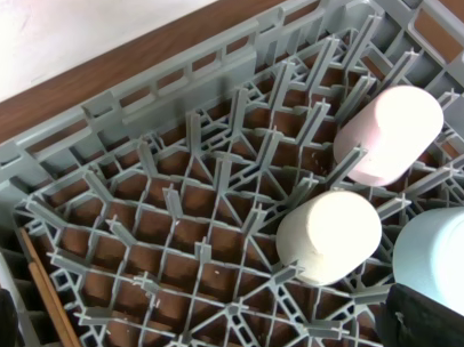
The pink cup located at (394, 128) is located 286 millimetres from the end effector's fingertips.
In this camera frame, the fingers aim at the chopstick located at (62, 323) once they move down.
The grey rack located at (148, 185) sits 307 millimetres from the gripper's fingertips.
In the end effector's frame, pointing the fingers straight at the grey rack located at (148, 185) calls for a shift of 49 millimetres to the left and 94 millimetres down.
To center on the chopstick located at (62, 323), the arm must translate left.
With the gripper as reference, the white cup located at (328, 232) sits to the right.
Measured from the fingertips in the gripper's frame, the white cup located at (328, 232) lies 102 millimetres to the right, 78 millimetres down and 168 millimetres forward.
